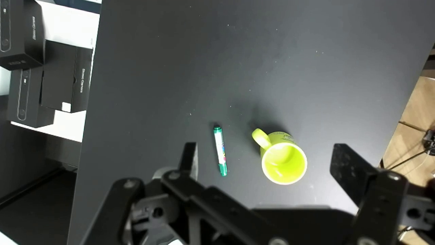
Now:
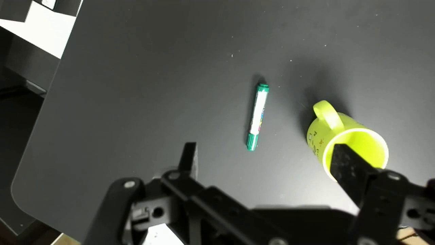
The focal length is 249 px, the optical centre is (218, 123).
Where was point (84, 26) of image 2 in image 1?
[91, 121]
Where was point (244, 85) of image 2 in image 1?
[205, 131]
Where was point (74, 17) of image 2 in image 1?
[85, 112]
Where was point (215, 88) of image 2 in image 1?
[187, 138]
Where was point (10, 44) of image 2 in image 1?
[45, 141]
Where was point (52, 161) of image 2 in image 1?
[90, 220]
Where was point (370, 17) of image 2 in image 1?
[272, 64]
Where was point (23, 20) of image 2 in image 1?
[52, 123]
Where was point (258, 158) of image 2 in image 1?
[233, 180]
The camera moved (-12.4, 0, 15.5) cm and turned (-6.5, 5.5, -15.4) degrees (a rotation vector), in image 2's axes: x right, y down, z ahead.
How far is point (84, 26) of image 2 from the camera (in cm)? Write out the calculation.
Match in image 1: (91, 121)
Lens distortion: small
Corrected for the turn = (91, 121) rotated by (6.5, -5.5, 15.4) degrees = (67, 52)
Shift in y = 52 - 26 = 26 px
Pixels from centre = 52 - 123 = -71 px
Depth = (focal length * move down - pixels from centre * move ahead) / shift = (249 * 0 - (-71) * 15.5) / 26 = (0 - (-1100.5)) / 26 = 1100.5 / 26 = 42.3 cm
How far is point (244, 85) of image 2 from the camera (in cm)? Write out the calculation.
Match in image 1: (205, 131)
Lens distortion: small
Corrected for the turn = (205, 131) rotated by (6.5, -5.5, 15.4) degrees = (183, 96)
Shift in x = 183 - 244 = -61 px
Pixels from centre = 183 - 218 = -35 px
Depth = (focal length * move right - pixels from centre * move ahead) / shift = (249 * (-12.4) - (-35) * 15.5) / (-61) = (-3087.6 - (-542.5)) / (-61) = -2545.1 / (-61) = 41.7 cm
